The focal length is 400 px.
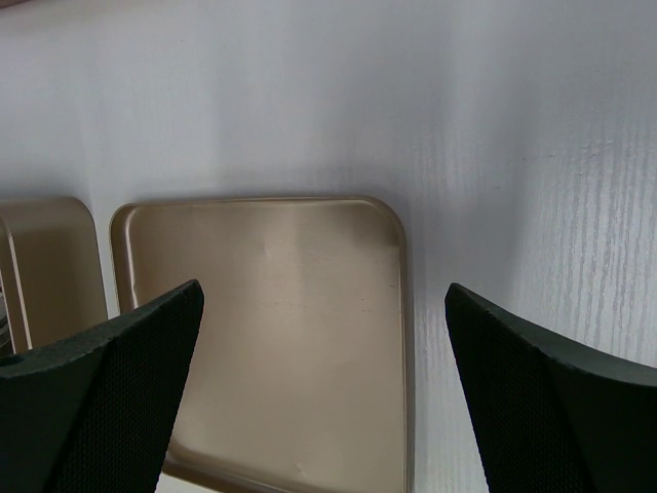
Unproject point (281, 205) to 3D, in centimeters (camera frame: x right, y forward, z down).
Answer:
(-2.6, 21.6, -2.1)

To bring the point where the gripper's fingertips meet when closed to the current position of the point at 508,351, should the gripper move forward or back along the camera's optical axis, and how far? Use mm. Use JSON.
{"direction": "back", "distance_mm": 50}

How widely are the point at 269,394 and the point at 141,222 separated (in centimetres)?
13.5

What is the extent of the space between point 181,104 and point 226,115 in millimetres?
31

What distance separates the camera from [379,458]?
22.1 centimetres

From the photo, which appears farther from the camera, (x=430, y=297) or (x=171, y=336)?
(x=430, y=297)

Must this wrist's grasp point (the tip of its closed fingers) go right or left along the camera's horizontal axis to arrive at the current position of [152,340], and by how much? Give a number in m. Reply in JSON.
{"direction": "left", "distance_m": 0.045}

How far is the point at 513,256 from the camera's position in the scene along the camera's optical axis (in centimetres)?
17.7

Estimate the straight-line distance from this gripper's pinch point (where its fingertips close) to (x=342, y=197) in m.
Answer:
0.065

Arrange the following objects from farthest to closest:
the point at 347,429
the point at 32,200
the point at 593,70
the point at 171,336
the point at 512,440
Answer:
1. the point at 32,200
2. the point at 347,429
3. the point at 593,70
4. the point at 171,336
5. the point at 512,440

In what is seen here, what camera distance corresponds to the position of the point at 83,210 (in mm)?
269

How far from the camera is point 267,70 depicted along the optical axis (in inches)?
8.08

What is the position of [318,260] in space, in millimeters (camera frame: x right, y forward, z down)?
(-6, 213, 8)

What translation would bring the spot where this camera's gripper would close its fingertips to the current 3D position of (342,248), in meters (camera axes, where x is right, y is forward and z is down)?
(0.009, 0.057, -0.017)

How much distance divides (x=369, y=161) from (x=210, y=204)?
0.318 feet

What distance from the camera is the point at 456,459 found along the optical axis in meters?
0.204

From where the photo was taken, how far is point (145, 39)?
0.753 feet

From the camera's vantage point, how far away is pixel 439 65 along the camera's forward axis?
0.175 m

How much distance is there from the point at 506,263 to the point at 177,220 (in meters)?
0.185

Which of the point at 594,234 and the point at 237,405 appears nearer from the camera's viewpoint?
the point at 594,234

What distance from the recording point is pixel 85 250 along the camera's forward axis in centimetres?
26.6

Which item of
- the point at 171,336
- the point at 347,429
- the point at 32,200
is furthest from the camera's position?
the point at 32,200

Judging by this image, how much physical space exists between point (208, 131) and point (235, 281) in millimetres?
87

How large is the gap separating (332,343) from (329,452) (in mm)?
68

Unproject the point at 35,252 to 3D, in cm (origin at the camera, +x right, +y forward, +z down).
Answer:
(-17.4, 23.5, 0.4)

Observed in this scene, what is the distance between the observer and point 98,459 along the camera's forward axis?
8.4 cm
